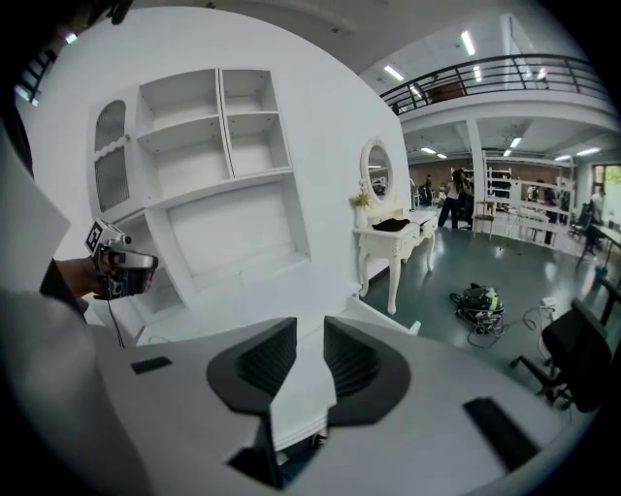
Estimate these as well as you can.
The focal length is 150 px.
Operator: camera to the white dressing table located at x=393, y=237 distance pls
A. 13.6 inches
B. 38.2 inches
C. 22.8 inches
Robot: B
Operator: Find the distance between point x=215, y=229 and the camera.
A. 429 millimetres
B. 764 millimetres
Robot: B
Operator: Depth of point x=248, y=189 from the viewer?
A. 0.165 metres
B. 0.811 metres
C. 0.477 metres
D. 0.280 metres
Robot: B
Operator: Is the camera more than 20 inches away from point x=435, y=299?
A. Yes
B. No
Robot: A
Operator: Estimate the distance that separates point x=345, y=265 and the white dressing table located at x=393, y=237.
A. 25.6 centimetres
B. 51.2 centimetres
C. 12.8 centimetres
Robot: B
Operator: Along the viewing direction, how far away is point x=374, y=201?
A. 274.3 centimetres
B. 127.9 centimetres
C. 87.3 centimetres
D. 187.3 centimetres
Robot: B
